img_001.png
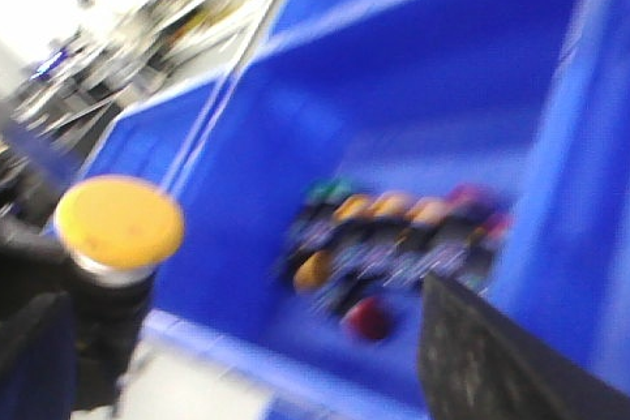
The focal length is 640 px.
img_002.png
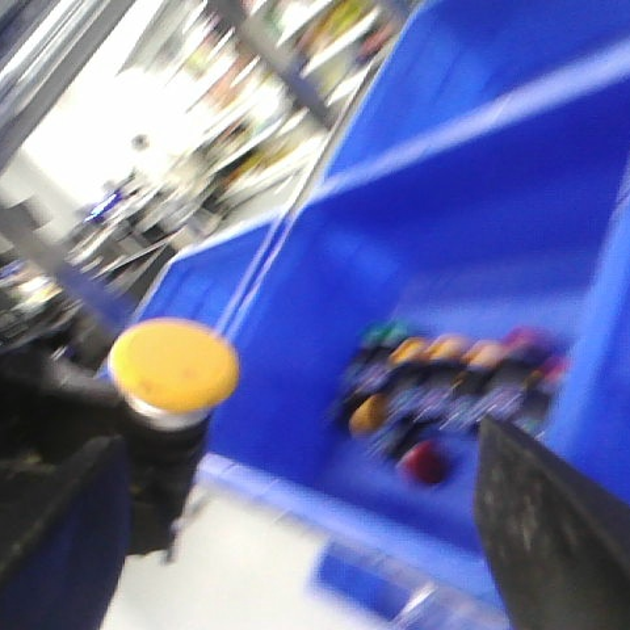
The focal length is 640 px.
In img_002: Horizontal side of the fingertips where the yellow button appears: left
